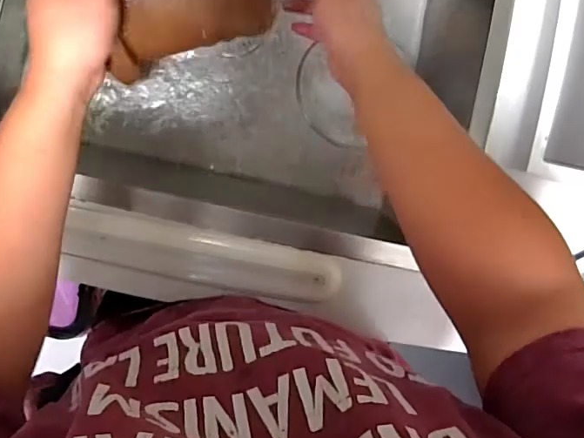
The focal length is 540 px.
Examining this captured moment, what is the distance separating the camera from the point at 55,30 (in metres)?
0.291

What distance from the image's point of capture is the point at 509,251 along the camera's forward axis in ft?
0.996

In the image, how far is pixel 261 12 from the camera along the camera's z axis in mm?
376

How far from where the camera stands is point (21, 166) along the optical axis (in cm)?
28.9

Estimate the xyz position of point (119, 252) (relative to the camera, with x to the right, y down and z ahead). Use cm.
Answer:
(-17.1, 3.4, 51.5)

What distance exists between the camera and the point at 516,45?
0.532 m

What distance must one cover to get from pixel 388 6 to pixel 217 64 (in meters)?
0.253

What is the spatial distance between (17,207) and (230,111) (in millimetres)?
434

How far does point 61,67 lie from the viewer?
0.294 m

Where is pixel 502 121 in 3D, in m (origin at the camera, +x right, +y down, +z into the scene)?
(0.230, -0.103, 0.544)

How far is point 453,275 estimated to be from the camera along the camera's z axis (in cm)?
33.3

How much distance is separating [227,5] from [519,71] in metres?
0.347

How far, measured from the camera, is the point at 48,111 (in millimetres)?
294

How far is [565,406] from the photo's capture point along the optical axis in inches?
8.87

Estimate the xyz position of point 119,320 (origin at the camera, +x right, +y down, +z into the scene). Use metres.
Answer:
(-0.175, 0.106, 0.522)
